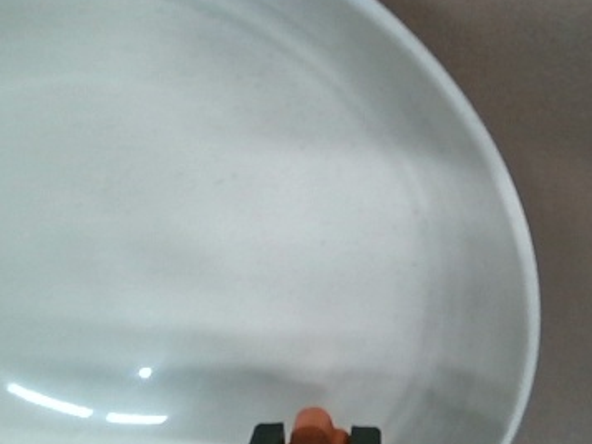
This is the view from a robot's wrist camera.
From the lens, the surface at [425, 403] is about 0.16 metres away.
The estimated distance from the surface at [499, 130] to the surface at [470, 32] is 0.02 metres.
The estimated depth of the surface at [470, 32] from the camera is 0.13 metres.
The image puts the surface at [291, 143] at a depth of 0.14 metres.
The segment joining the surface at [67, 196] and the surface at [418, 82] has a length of 0.08 metres.
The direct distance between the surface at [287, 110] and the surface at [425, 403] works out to 0.08 metres.
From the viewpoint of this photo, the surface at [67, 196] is 0.15 metres away.
